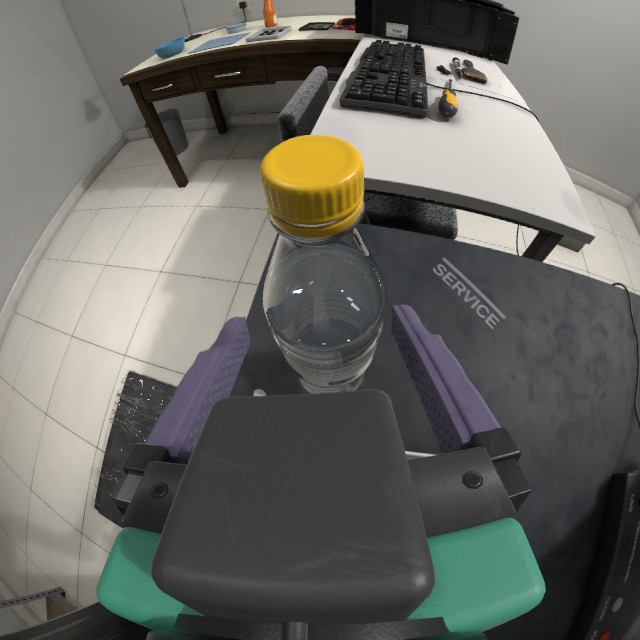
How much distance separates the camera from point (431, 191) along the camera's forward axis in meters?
0.304

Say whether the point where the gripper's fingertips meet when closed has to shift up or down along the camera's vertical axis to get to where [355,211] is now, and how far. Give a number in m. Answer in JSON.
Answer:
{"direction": "up", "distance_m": 0.036}

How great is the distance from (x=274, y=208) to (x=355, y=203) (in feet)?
0.078

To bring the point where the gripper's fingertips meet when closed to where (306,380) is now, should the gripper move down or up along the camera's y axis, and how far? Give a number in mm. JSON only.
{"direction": "down", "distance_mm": 38}

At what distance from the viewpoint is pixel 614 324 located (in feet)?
0.876

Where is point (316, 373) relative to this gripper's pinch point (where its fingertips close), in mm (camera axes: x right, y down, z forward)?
(-2, 28, 2)

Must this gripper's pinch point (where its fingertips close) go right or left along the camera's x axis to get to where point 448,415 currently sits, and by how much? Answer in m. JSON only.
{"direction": "right", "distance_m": 0.040}

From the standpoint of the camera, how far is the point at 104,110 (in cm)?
149.5

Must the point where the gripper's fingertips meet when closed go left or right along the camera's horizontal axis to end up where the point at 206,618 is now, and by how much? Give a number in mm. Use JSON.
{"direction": "left", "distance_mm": 16}

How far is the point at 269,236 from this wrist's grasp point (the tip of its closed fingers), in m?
1.156

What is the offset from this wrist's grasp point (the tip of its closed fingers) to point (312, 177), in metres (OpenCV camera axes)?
(-0.002, -0.041, -0.093)

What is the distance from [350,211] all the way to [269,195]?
24mm

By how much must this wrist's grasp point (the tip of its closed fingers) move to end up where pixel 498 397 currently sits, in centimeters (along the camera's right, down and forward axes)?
(17.2, 7.2, 8.2)

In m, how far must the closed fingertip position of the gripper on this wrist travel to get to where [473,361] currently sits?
0.183

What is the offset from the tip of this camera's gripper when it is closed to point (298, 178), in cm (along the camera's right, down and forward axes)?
(-0.5, -4.1, -9.3)

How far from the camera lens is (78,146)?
1.412m

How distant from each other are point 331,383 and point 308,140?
5.73 inches

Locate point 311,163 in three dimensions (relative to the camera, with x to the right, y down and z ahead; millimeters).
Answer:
(-2, -44, 78)

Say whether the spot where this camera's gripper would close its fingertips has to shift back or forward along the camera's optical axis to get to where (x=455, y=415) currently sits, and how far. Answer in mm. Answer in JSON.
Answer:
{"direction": "back", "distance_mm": 86}

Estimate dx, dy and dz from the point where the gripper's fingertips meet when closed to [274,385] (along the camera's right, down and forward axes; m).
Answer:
(-0.041, 0.057, 0.103)
